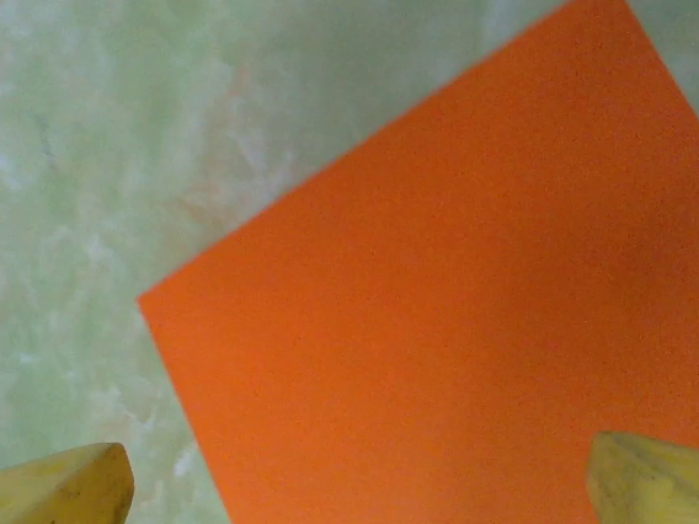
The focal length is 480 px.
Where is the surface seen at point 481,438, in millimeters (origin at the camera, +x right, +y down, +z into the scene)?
(40, 54, 144)

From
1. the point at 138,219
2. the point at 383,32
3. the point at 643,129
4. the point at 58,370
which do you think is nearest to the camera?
the point at 643,129

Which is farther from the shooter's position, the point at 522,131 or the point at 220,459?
the point at 220,459

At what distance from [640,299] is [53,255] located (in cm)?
23.9

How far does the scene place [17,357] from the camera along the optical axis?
0.797 ft

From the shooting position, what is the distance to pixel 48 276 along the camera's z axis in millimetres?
227

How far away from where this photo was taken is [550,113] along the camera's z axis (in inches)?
5.12

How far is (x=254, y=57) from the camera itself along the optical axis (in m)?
0.170

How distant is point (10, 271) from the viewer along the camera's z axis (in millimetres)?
240

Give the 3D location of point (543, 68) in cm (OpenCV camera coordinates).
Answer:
(5.3, -5.3, 13.0)

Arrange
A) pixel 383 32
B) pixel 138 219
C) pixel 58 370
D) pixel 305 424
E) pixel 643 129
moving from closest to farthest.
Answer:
pixel 643 129 → pixel 383 32 → pixel 305 424 → pixel 138 219 → pixel 58 370

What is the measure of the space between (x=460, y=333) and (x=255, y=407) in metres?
0.084

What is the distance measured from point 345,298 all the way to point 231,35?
0.103 m

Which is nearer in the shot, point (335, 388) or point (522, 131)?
point (522, 131)

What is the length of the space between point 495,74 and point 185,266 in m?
0.131

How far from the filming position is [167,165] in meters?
0.190

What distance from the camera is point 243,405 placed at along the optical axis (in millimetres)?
182

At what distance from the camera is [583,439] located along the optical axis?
0.431 ft

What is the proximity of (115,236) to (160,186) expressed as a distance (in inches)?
1.36

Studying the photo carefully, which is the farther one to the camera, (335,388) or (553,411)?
(335,388)

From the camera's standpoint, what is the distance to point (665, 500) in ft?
0.234

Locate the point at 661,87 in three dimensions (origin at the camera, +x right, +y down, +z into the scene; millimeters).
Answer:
(78, -43, 119)

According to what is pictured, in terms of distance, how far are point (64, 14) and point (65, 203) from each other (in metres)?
0.082
